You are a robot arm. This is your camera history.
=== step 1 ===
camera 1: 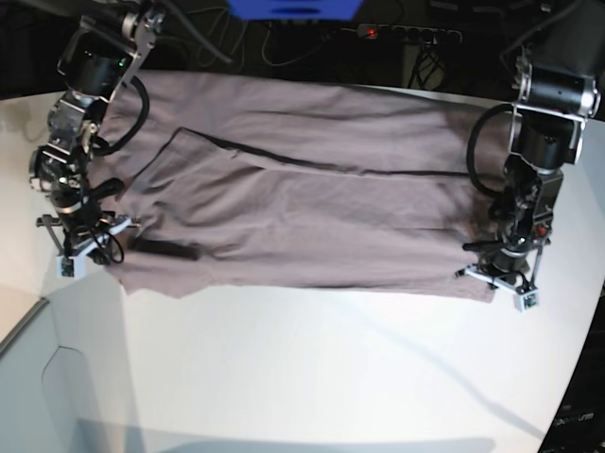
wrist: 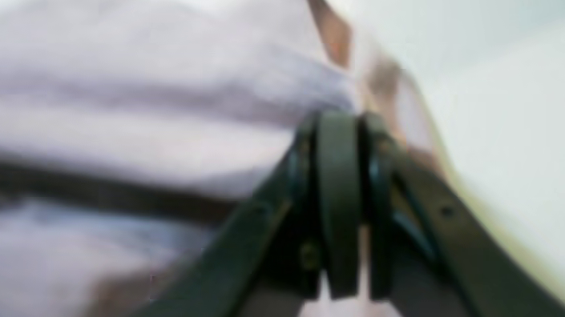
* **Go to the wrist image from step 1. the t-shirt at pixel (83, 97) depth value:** 16.5 cm
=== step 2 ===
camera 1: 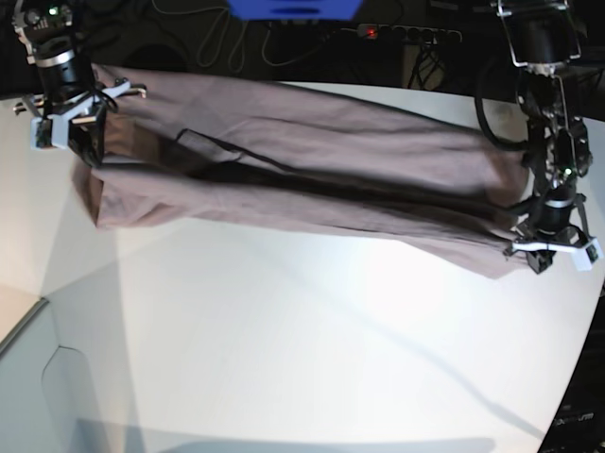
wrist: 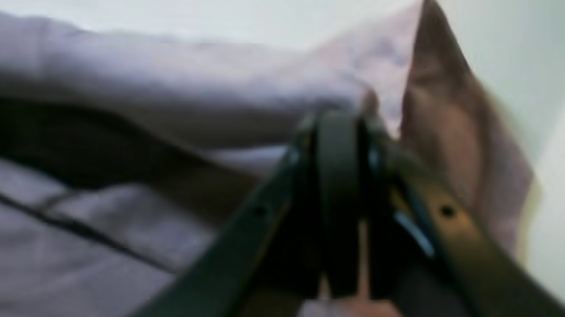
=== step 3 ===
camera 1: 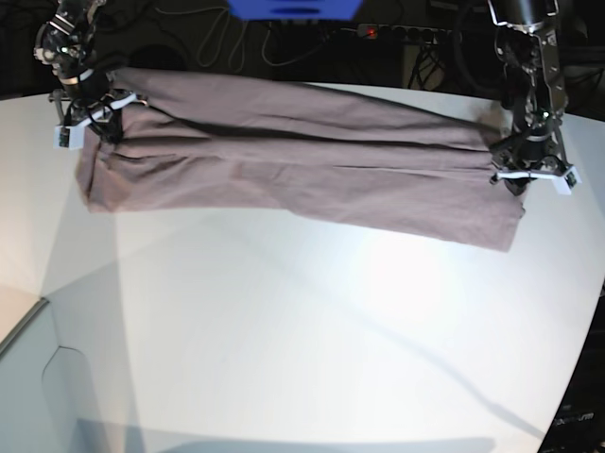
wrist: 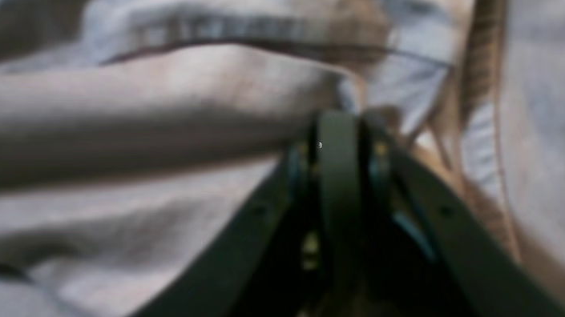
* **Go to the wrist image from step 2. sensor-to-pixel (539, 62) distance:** 27.5 cm
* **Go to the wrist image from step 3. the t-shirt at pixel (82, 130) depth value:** 12.1 cm
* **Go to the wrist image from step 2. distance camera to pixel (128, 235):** 24.4 cm
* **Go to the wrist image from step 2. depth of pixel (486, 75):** 27.6 cm
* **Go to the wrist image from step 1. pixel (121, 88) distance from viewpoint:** 16.4 cm
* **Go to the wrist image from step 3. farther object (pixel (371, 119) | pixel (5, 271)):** pixel (5, 271)
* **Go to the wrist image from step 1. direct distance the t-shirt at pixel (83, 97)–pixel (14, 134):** 2.4 cm
